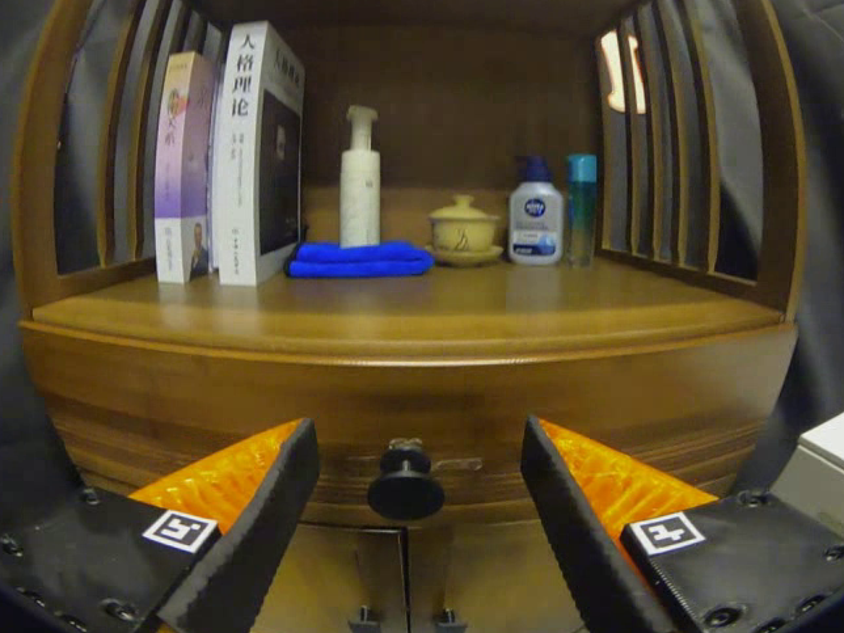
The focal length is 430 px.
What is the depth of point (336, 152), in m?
0.530
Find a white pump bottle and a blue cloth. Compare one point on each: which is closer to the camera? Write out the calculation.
White pump bottle: at (361, 163), depth ≈ 43.9 cm
Blue cloth: at (325, 261), depth ≈ 38.4 cm
Comparison: 38.4 < 43.9
Closer: blue cloth
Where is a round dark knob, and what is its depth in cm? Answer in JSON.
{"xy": [406, 497], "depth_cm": 15.4}
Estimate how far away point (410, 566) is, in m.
0.222
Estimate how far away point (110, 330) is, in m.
0.202
